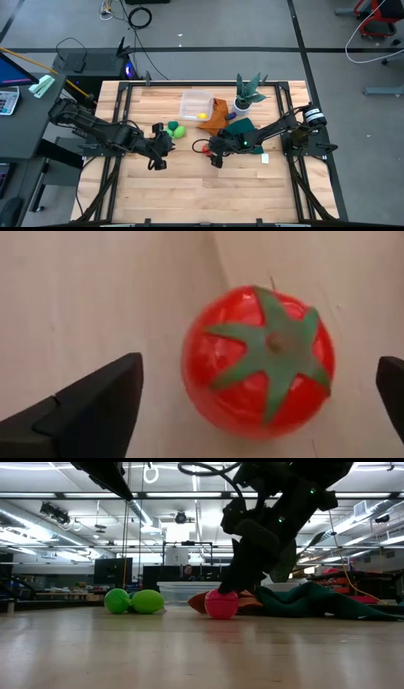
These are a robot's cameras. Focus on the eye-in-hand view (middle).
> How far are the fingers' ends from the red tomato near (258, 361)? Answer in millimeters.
I estimate 7 mm.
